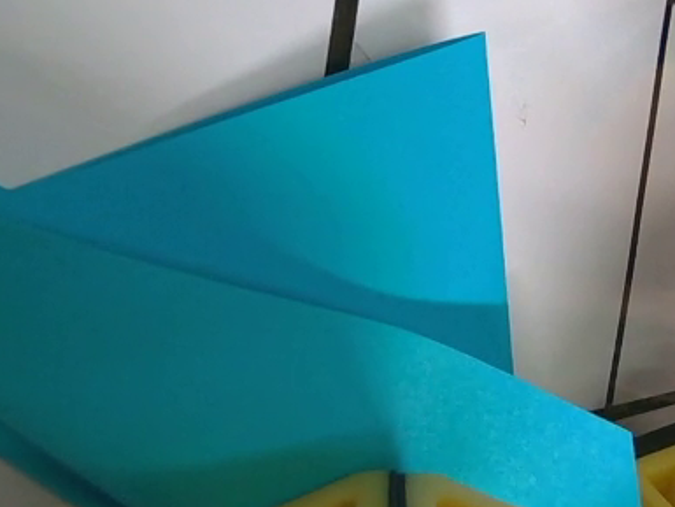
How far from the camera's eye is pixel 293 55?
0.08 meters

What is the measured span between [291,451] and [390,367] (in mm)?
15

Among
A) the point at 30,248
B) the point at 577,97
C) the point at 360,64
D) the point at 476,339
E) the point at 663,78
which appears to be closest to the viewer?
the point at 30,248

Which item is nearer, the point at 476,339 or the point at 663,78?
the point at 476,339

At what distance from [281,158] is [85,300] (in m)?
0.03

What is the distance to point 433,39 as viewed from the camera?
0.325 feet

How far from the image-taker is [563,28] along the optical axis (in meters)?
0.12

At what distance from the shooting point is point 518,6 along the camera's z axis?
4.44 inches

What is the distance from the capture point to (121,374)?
0.227 ft

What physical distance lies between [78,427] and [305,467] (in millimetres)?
26

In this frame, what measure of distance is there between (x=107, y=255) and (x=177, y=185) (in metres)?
0.01

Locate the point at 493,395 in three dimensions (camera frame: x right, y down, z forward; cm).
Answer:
(2.0, 1.8, 8.9)

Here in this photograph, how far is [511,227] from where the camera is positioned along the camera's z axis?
0.12 meters

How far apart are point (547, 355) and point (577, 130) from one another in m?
0.04

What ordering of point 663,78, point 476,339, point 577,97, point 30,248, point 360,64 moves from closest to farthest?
point 30,248 < point 360,64 < point 476,339 < point 577,97 < point 663,78

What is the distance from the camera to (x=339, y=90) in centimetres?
8.4

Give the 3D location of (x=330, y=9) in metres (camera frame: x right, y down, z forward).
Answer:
(-0.001, -0.030, 0.085)

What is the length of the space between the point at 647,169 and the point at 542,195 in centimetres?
4.8

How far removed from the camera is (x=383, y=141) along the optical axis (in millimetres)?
89

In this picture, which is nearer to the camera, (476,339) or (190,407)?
(190,407)

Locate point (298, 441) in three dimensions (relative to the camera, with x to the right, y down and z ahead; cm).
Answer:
(-0.4, 2.2, 8.0)

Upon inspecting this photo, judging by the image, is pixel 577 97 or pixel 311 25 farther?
pixel 577 97

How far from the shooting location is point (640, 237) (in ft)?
0.52
